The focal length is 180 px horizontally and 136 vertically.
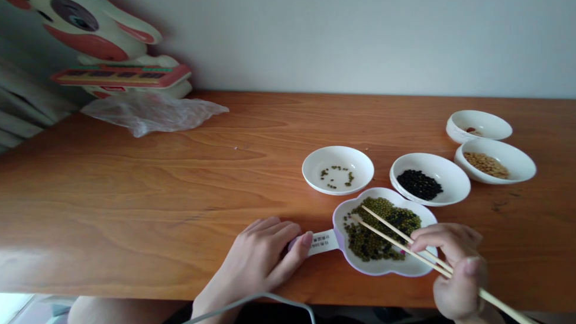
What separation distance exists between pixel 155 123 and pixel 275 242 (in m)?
0.45

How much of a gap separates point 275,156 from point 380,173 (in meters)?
0.22

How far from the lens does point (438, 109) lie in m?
0.42

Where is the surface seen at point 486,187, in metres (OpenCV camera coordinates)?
(0.357, 0.064, 0.267)

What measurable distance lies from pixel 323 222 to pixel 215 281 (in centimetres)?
15.7

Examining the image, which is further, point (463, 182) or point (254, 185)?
point (254, 185)

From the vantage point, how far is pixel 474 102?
16.56 inches

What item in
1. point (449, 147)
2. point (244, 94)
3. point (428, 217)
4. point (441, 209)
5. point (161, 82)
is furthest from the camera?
point (244, 94)

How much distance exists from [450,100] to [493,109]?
11.5 centimetres

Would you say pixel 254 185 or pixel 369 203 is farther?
pixel 254 185

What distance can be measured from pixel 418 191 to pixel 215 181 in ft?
1.21

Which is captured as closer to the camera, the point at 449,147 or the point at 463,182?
the point at 463,182

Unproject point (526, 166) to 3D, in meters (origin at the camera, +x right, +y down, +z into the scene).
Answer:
(0.398, 0.012, 0.229)

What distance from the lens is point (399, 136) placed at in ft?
1.25

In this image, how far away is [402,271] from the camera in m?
0.20

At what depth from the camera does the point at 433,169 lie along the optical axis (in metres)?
0.28

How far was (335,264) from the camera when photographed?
25.5 cm

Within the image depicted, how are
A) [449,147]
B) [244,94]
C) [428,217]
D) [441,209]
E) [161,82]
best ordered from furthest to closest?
[244,94]
[161,82]
[449,147]
[441,209]
[428,217]

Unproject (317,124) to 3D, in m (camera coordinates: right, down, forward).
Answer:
(0.074, -0.123, 0.445)

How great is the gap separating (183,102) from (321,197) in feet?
1.45

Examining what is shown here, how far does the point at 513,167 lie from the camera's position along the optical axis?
24.6 cm

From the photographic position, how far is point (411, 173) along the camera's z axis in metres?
0.30

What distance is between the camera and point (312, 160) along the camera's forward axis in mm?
317
